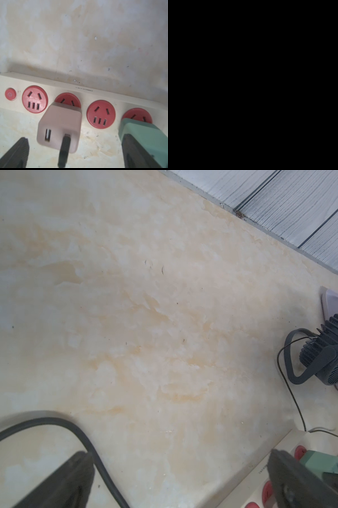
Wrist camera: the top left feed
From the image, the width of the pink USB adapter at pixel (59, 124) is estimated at 40mm.
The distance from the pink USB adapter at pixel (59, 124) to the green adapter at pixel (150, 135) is 93mm.
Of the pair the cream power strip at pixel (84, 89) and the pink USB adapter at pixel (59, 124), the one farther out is the cream power strip.
